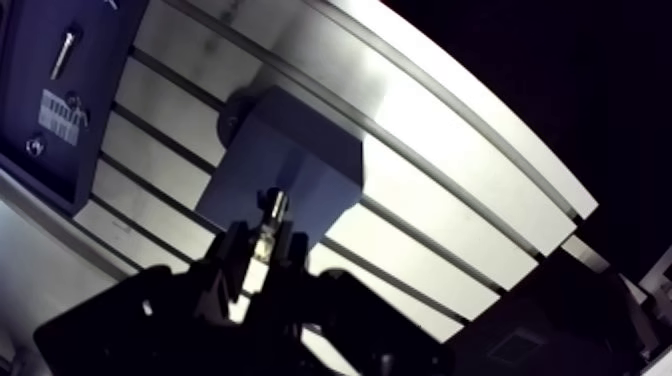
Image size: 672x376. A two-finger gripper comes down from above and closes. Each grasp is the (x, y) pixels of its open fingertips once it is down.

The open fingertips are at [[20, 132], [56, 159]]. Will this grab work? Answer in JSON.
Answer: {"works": true}

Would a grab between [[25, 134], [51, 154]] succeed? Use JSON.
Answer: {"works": true}

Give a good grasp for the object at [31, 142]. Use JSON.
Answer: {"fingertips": [[20, 134], [57, 156]]}

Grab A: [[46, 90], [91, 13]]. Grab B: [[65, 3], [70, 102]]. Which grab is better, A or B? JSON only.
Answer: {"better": "A", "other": "slips"}

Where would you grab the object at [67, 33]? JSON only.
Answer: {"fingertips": [[55, 43], [78, 64]]}

